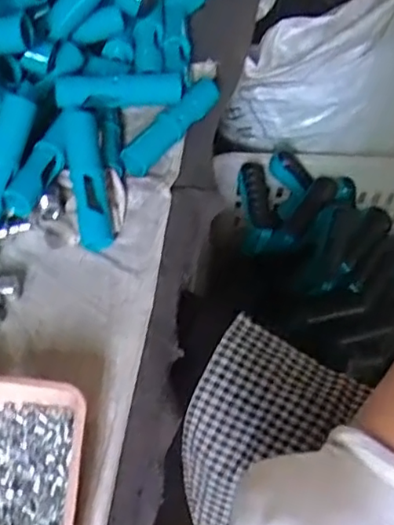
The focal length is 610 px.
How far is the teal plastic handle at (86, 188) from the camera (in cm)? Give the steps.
Edge pixels: (75, 107), (101, 251)
Physical size ≈ 13.1 cm
Size in pixels = √((101 - 75)² + (251 - 107)²) = 146 px
Distance from the camera = focal length · physical size / size in pixels = 610 · 13.1 / 146 = 54.7 cm
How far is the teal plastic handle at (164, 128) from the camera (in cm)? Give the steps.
Edge pixels: (215, 81), (125, 172)
Physical size ≈ 12.4 cm
Size in pixels = √((215 - 125)² + (172 - 81)²) = 128 px
Distance from the camera = focal length · physical size / size in pixels = 610 · 12.4 / 128 = 59.1 cm
